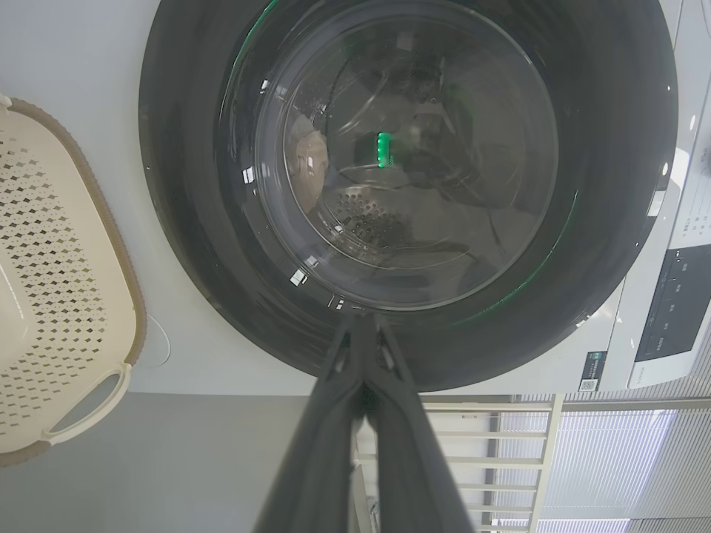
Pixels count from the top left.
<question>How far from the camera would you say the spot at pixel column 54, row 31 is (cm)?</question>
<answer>37.0 cm</answer>
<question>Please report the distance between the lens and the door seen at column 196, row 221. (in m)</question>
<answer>0.376 m</answer>
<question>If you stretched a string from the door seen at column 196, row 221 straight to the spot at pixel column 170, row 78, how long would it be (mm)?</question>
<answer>134 mm</answer>
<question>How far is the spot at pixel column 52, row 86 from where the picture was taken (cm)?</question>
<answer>38.8 cm</answer>
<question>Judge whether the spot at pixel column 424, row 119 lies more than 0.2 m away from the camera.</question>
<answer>yes</answer>
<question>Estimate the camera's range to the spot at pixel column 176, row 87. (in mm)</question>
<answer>346 mm</answer>
